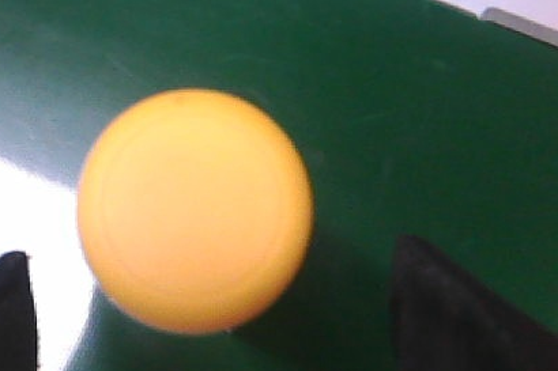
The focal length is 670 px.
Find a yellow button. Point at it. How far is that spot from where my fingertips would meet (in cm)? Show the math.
Where the fingertips would meet: at (223, 297), depth ≈ 11.7 cm
Yellow button: at (198, 204), depth ≈ 10.8 cm
Forward = object depth - fingertip depth = 10.8 - 11.7 = -0.9 cm
Right of the fingertips ≈ -0.4 cm
Down from the fingertips ≈ -1.7 cm
Straight-line distance = √(forward² + right² + down²) = √((-0.9)² + (-0.4)² + (-1.7)²) = 2.0 cm
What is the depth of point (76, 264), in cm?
17.7
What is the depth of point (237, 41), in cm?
19.3
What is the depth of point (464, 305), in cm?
8.9
